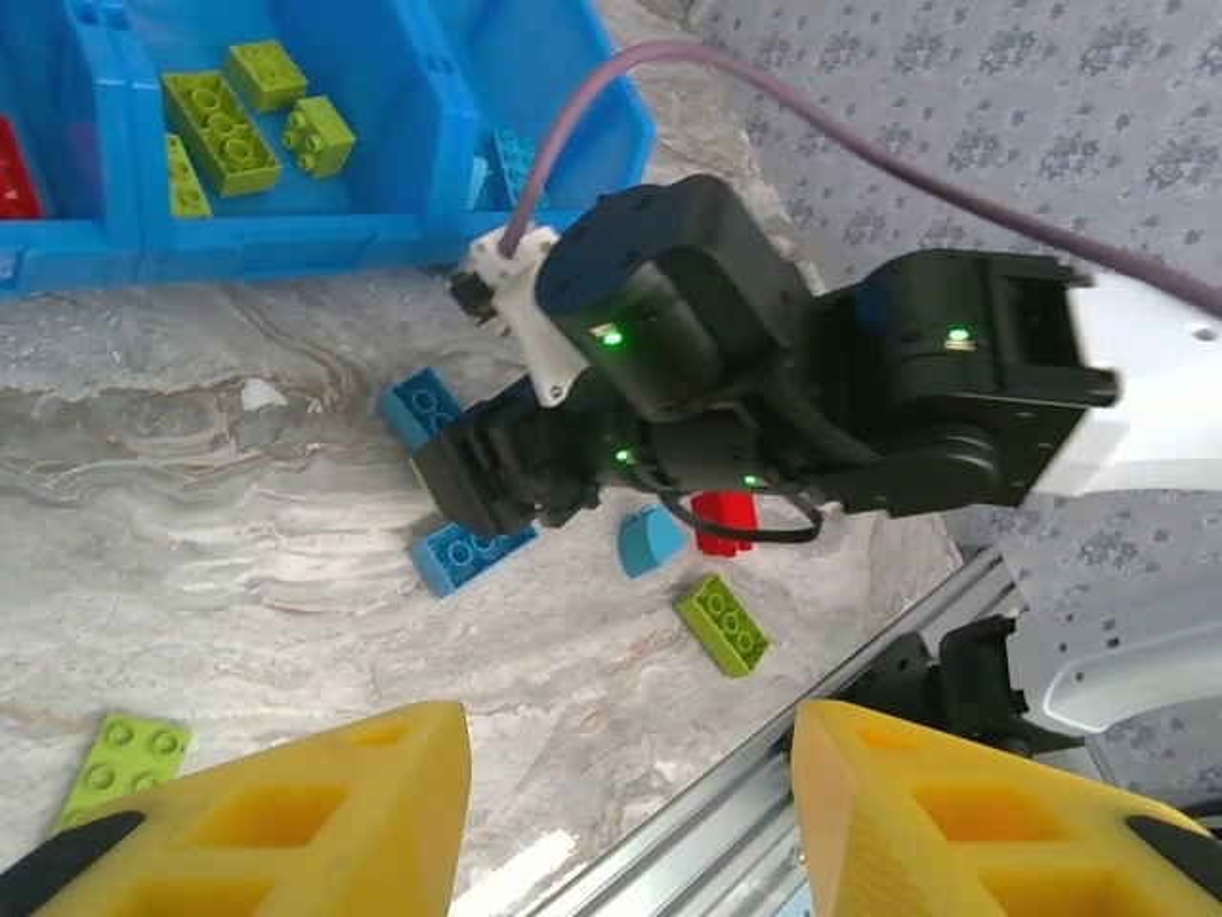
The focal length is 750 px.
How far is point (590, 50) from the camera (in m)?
0.494
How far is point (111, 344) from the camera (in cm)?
34.9
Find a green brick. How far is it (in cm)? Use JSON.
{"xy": [210, 119], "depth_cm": 39.4}
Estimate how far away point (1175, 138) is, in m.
0.612
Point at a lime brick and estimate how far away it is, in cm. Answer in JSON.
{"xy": [260, 67], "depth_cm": 42.6}
